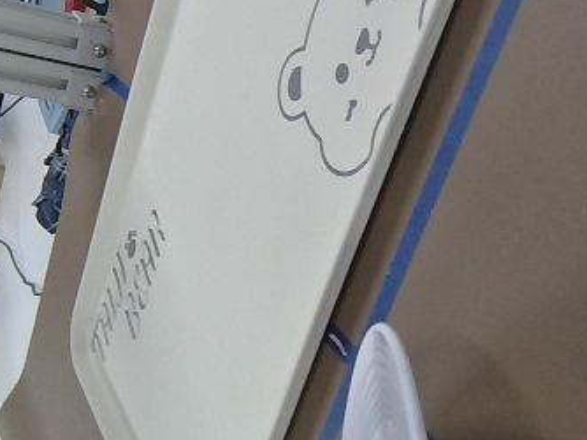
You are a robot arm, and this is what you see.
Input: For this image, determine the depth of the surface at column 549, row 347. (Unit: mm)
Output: Roughly 260 millimetres from the viewpoint.
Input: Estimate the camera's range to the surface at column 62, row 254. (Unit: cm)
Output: I'd estimate 68.4 centimetres.
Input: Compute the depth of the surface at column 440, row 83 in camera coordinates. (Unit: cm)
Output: Approximately 31.6 centimetres.
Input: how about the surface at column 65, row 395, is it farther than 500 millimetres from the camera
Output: Yep.
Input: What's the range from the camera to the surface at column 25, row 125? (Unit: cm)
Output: I'd estimate 120.8 centimetres.
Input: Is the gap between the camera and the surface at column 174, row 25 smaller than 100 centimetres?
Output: Yep.
